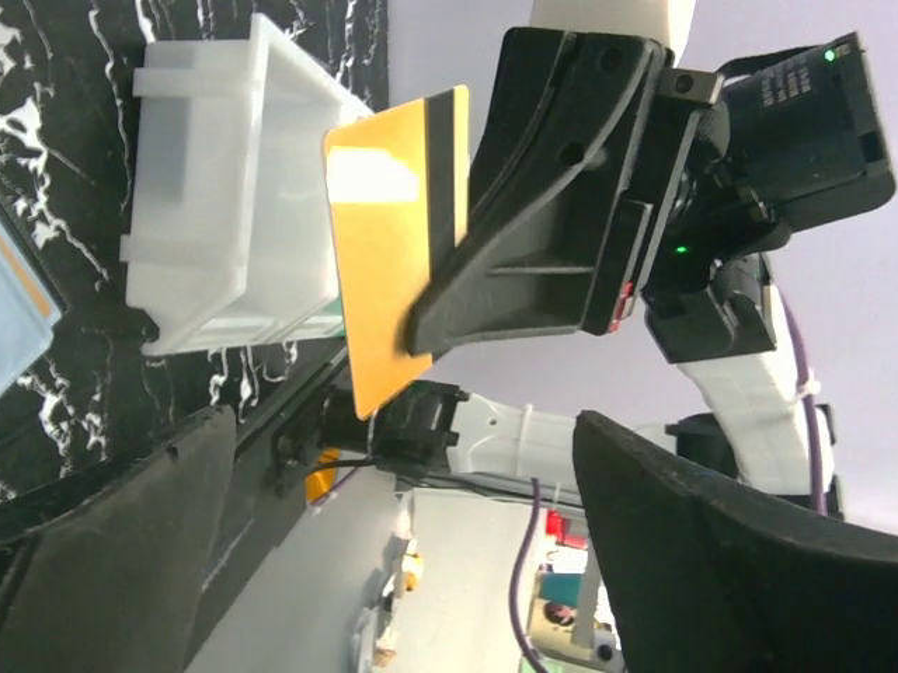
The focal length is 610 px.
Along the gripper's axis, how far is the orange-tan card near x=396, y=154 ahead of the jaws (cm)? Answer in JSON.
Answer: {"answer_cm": 5.3}
